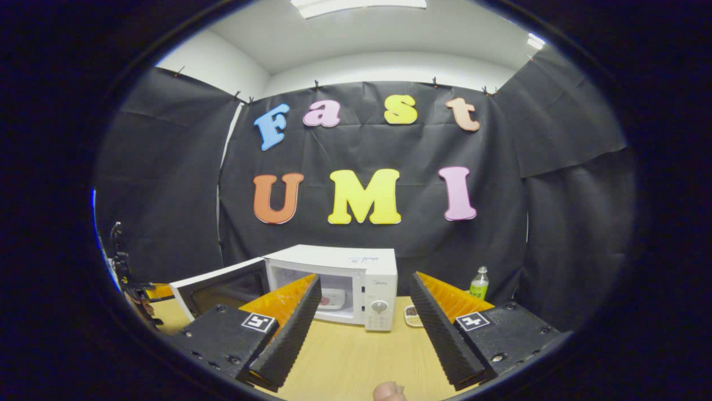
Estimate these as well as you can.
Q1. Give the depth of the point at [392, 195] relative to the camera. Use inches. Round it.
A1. Roughly 31 in from the viewpoint.

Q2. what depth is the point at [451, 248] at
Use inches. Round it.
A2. Approximately 28 in.

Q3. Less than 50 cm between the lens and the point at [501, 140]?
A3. No

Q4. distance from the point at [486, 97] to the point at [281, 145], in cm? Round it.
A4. About 131 cm, straight-line.

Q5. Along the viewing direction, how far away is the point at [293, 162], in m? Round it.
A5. Approximately 0.86 m.

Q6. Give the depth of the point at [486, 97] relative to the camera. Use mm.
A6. The point at [486, 97] sits about 754 mm away.

